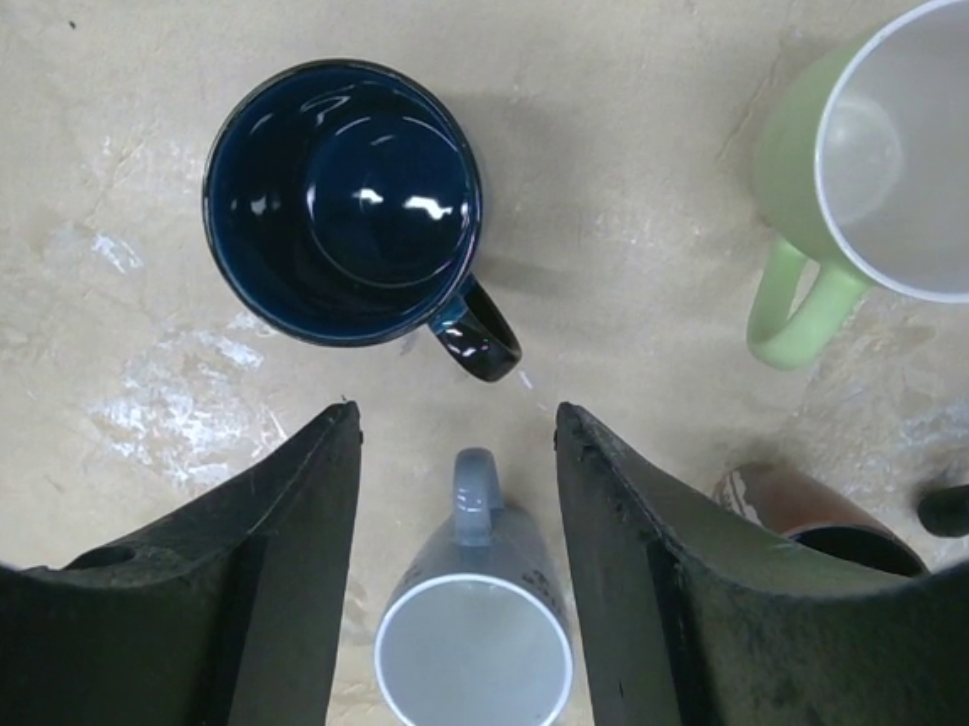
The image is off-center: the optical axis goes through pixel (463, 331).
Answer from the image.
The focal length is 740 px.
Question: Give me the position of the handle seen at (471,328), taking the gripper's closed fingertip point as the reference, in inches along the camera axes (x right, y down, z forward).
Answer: 0.2, -1.1, 3.6

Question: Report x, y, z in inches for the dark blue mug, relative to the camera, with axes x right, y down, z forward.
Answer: -2.0, -2.2, 12.2

